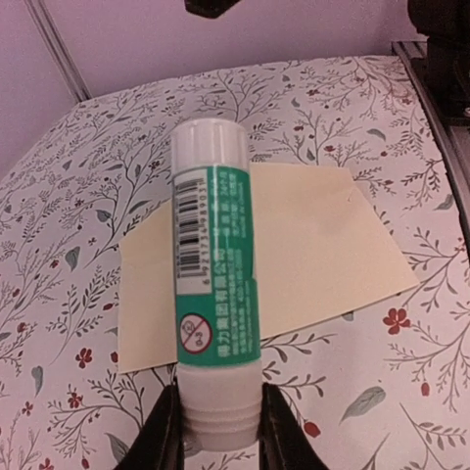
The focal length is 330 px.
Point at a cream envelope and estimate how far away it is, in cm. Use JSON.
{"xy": [328, 259], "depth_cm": 23.5}
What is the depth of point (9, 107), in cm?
58.2
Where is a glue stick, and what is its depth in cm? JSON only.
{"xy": [219, 371], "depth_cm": 7.6}
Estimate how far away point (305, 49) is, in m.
0.558
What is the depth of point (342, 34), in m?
0.516
